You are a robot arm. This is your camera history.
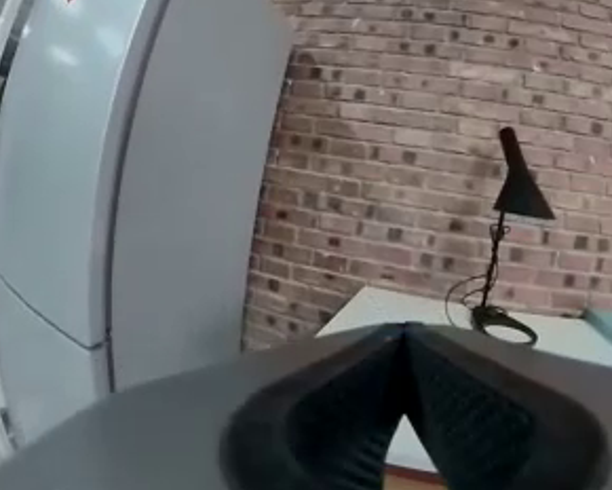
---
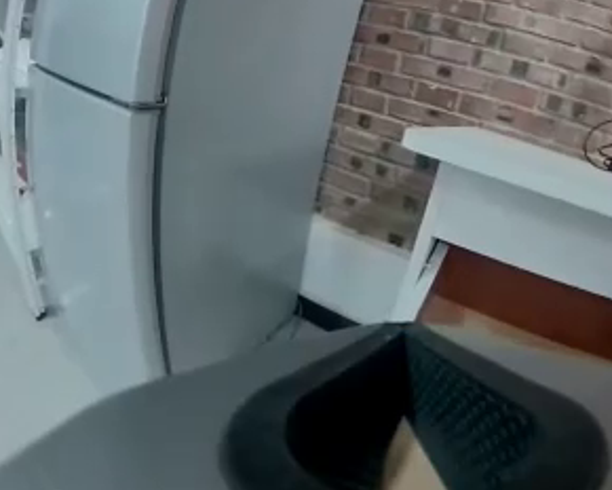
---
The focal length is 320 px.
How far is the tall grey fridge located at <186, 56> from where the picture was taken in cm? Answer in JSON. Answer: {"value_cm": 38.0}
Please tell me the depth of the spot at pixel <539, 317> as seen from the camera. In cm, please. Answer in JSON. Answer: {"value_cm": 30.7}
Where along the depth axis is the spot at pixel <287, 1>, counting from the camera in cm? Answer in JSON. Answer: {"value_cm": 45.8}
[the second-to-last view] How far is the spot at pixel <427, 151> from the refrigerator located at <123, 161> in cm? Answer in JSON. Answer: {"value_cm": 74.2}
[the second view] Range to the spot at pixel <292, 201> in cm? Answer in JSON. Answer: {"value_cm": 79.2}
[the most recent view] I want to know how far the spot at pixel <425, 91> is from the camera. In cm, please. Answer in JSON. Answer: {"value_cm": 68.7}
